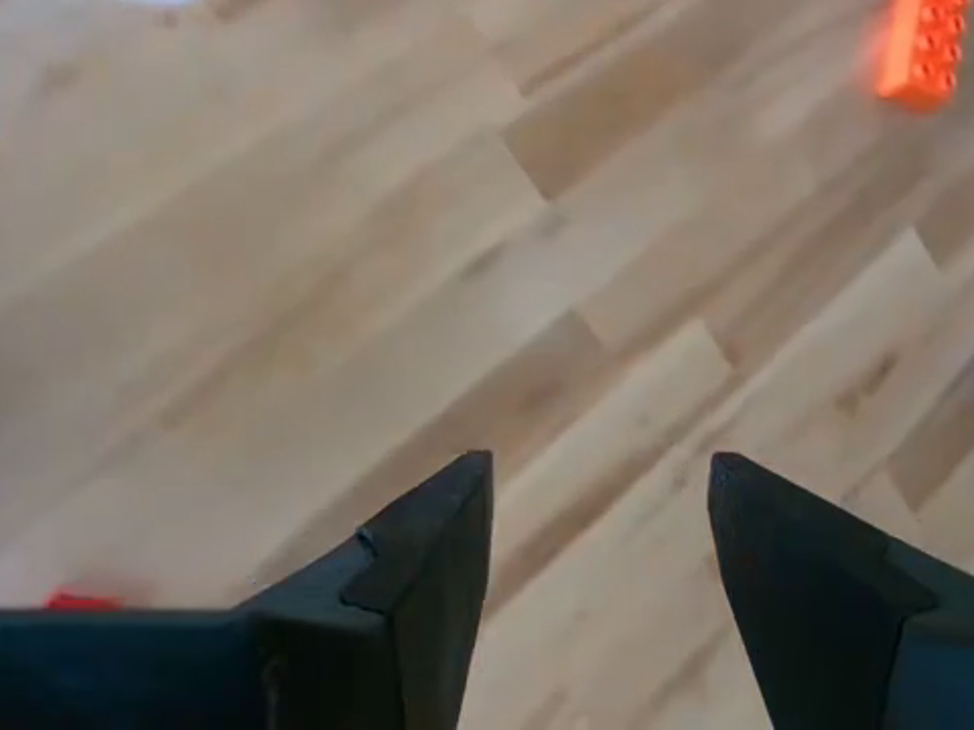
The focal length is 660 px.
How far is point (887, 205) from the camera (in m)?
0.369
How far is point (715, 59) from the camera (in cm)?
33.3
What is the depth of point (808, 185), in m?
0.352
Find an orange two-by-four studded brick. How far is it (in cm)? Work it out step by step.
Position in the image: (924, 37)
Opposite edges: (886, 46), (960, 58)
Size in pixels = sqrt((960 - 886)**2 + (58 - 46)**2) = 75 px
True size ~ 4.0 cm
Depth = focal length * true size / size in pixels = 660 * 4.0 / 75 = 35.2 cm
